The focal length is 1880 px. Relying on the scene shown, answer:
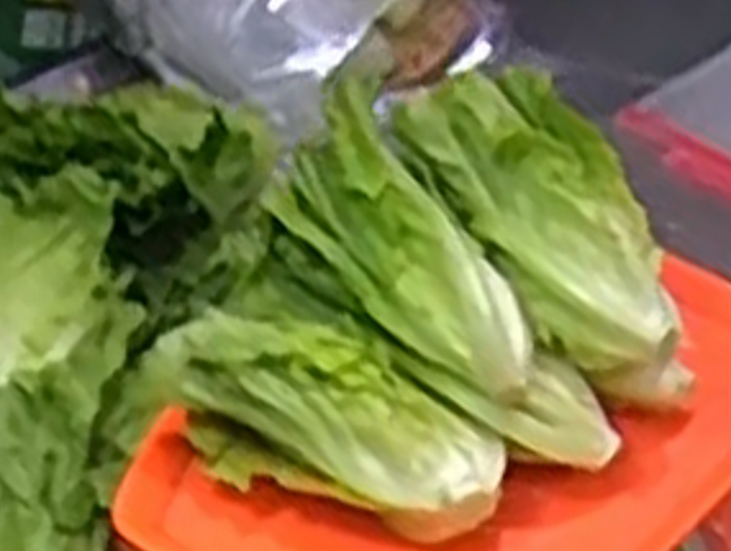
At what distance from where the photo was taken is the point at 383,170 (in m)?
0.790

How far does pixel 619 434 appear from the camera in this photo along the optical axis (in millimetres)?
799

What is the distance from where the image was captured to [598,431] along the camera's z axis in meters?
0.779

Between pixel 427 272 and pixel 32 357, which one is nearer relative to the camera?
pixel 427 272

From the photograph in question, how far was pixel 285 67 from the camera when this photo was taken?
116.3 centimetres

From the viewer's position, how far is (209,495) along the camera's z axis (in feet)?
2.610

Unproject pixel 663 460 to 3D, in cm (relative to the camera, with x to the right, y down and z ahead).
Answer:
(12.9, 8.0, 80.9)

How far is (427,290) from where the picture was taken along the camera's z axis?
76.9cm

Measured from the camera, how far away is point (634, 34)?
1.572 metres

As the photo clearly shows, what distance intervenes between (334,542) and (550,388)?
10.8 centimetres

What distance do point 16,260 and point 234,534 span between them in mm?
214

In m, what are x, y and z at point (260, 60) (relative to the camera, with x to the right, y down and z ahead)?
(-0.064, -0.133, 1.167)

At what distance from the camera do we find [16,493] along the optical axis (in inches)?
32.88

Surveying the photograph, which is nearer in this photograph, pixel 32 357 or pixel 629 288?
pixel 629 288

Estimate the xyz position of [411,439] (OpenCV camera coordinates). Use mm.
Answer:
(19, 66, 756)

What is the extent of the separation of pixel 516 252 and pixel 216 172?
0.759ft

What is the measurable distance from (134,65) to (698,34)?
22.83 inches

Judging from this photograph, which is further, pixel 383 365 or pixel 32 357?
pixel 32 357

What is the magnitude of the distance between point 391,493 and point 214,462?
84mm

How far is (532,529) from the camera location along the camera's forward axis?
2.552 ft

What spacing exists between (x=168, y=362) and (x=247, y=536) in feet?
0.261
